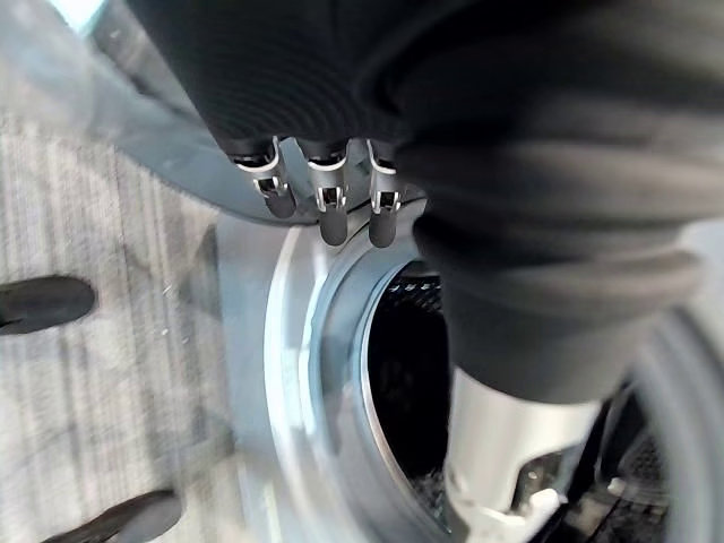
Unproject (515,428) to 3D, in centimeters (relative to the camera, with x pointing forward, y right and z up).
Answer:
(8.1, 3.3, -3.1)

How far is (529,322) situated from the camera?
69 mm

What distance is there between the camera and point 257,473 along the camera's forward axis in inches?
20.86

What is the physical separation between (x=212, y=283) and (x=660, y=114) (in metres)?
0.617

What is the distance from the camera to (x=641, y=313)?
0.215 feet

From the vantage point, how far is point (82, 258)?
0.483 meters

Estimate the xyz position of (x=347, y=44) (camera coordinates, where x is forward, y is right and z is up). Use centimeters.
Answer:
(6.0, -0.4, 4.2)

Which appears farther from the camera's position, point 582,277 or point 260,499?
point 260,499

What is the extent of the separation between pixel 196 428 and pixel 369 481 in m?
0.325

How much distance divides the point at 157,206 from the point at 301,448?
1.380ft

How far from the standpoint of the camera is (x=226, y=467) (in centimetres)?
58.5

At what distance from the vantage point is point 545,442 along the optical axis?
0.268 feet

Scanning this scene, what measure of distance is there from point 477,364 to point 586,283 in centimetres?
2.9

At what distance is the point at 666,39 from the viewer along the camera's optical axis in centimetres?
4.4

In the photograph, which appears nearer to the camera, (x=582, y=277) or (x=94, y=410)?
(x=582, y=277)

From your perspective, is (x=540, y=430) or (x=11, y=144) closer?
(x=540, y=430)

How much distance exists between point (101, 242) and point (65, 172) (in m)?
0.101

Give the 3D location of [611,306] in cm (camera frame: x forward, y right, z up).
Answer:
(6.3, 4.3, -0.2)

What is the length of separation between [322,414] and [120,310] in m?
0.337

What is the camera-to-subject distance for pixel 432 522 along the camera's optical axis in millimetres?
351

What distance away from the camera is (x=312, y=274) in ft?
1.278

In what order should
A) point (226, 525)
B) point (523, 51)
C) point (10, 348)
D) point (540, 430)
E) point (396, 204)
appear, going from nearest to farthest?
point (523, 51) → point (540, 430) → point (396, 204) → point (10, 348) → point (226, 525)

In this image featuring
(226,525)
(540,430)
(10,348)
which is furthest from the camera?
(226,525)
